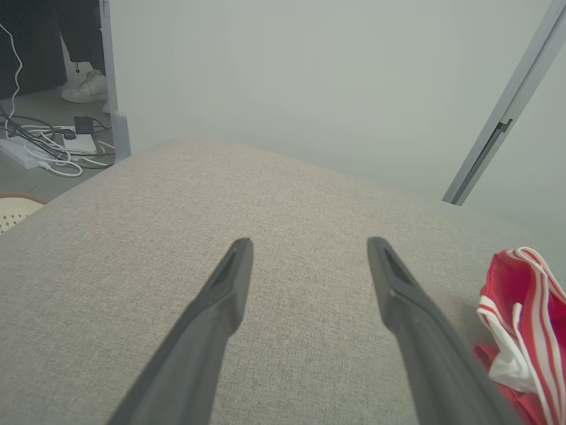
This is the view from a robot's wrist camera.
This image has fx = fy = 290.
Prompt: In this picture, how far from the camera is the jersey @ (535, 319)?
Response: 202 millimetres

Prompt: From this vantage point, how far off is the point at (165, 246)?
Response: 295 millimetres

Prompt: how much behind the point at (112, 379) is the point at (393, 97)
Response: 477 millimetres

